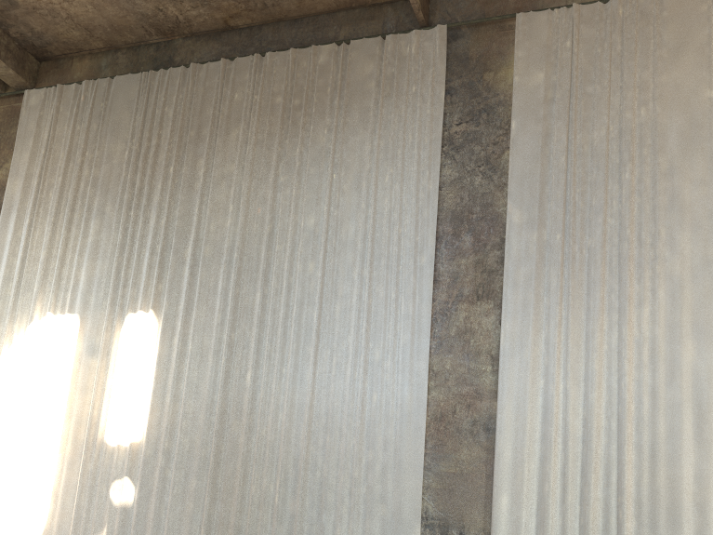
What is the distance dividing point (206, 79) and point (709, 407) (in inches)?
351

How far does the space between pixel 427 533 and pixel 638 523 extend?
2475 mm

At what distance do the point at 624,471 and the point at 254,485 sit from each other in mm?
4685

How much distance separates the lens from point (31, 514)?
11.7 metres

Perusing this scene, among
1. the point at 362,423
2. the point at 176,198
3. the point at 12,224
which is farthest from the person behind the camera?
the point at 12,224

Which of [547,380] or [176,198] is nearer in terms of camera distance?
[547,380]

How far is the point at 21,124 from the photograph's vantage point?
572 inches

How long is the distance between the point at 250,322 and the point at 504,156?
13.8 ft

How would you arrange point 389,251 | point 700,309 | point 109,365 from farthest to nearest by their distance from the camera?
point 109,365 > point 389,251 > point 700,309

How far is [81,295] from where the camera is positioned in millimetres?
12777

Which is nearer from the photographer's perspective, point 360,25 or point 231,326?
point 231,326

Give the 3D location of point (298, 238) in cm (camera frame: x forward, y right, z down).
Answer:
(1192, -84, -41)

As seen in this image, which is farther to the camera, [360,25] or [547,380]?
[360,25]

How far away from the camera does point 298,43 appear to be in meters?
13.3

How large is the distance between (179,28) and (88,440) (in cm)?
694

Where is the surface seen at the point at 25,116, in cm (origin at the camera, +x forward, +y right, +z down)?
(1456, -587, -266)

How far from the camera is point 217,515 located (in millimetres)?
10802

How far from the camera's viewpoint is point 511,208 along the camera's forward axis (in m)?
11.0

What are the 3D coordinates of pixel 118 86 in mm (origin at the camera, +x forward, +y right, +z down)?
(14054, -4046, -3044)

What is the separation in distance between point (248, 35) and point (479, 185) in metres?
4.91

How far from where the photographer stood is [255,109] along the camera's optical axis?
1292 cm

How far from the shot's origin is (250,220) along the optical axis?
1230 cm

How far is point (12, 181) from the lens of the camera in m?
14.1
